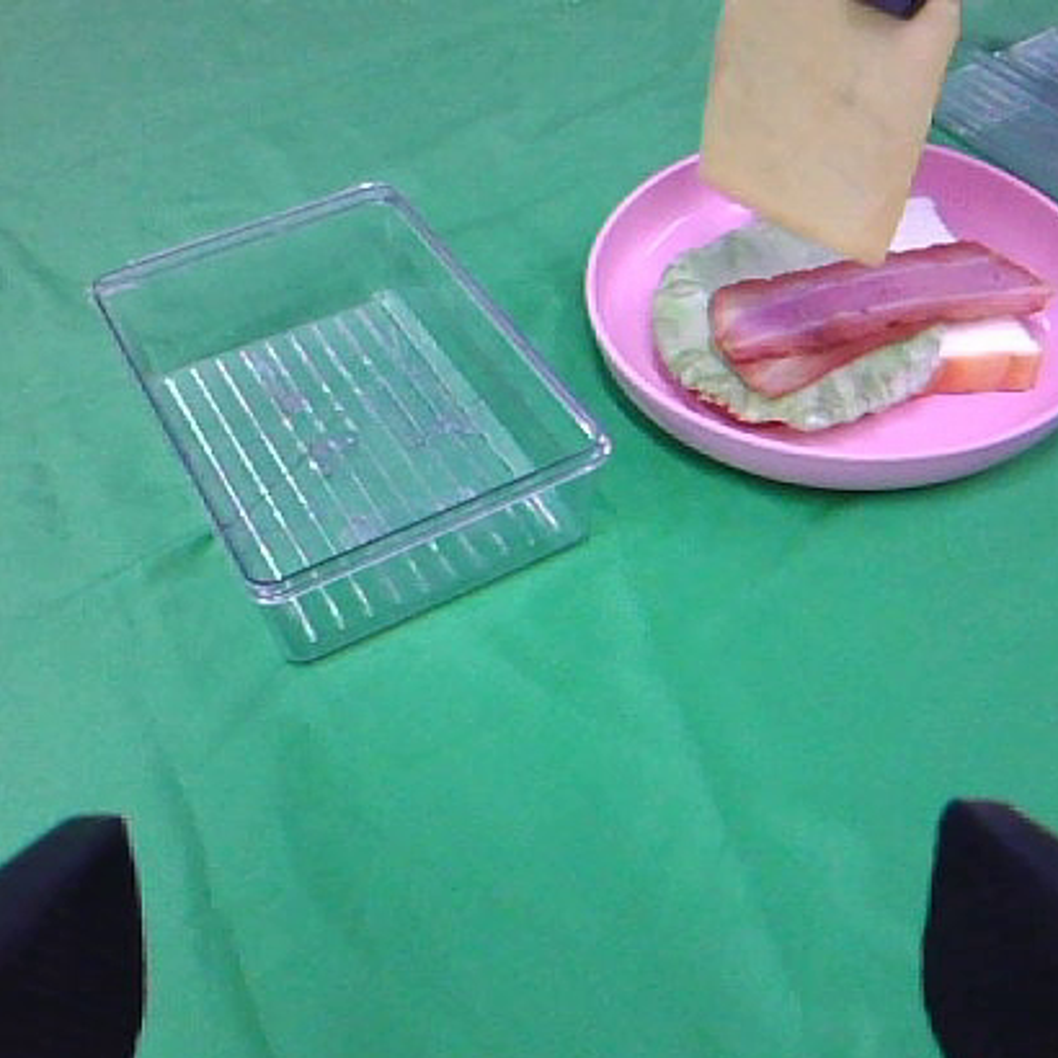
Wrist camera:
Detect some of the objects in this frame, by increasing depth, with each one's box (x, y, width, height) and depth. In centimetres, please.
- bacon slice: [730, 325, 194, 72]; 48.5 cm
- lettuce leaf: [653, 222, 291, 209]; 48.7 cm
- bacon slice: [710, 240, 343, 126]; 49.7 cm
- clear plastic tray: [93, 183, 516, 478]; 50.8 cm

